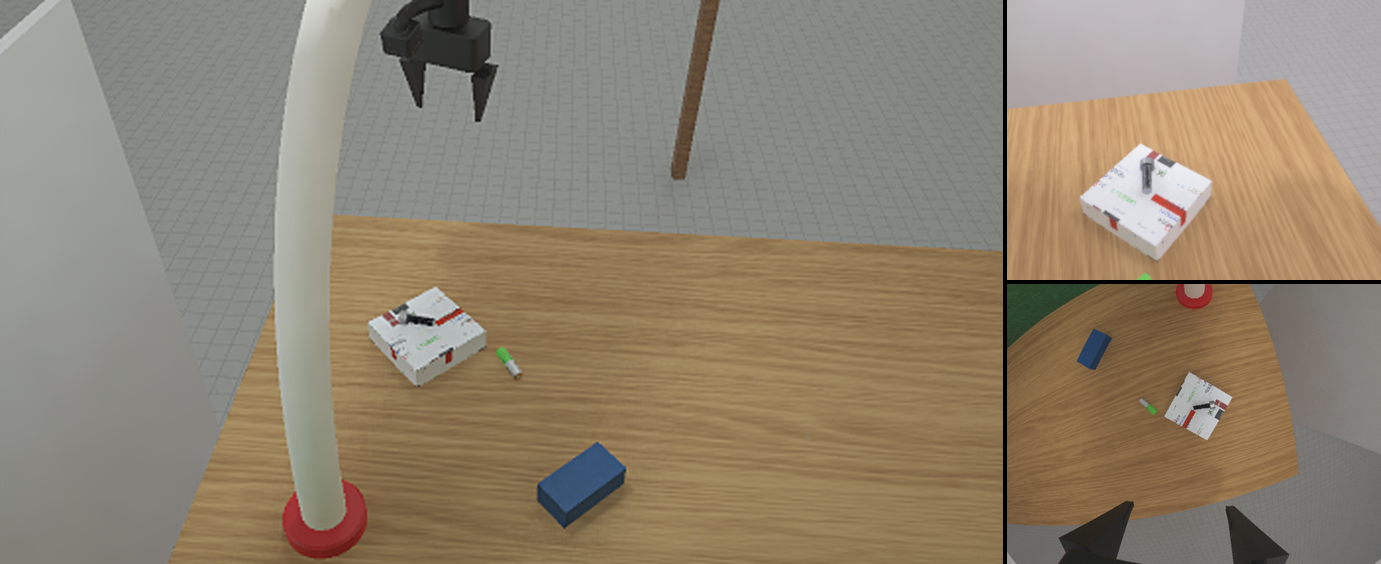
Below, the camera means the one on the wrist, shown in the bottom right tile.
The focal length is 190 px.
proximity winner point (1303, 310) vs the bolt @ (1205, 405) = the bolt @ (1205, 405)
the block @ (1094, 349) depth estimate = 0.38 metres
lens-to-box @ (1195, 397) distance = 0.40 metres
sensor-to-battery @ (1148, 405) distance = 0.43 metres
d(the box @ (1195, 397), point (1108, 285)) = 0.40 metres
point (1041, 461) z distance from camera = 0.47 metres
measured distance point (1145, 372) to the battery @ (1148, 405) = 0.08 metres
depth reading for point (1146, 424) = 0.45 metres
